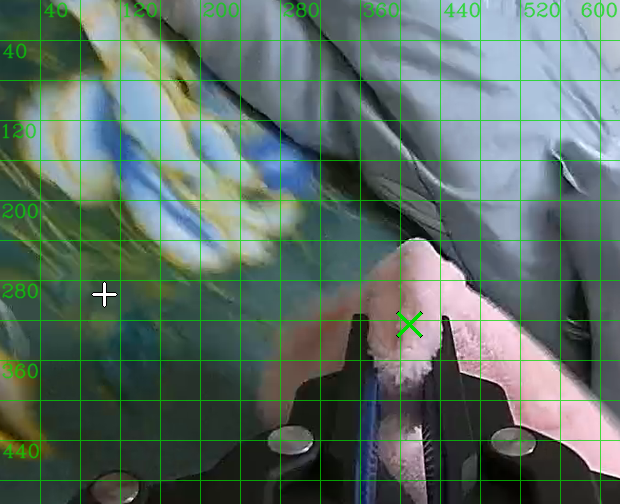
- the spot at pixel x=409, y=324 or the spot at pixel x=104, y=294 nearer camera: the spot at pixel x=409, y=324
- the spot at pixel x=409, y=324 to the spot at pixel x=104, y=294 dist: 13.5 cm
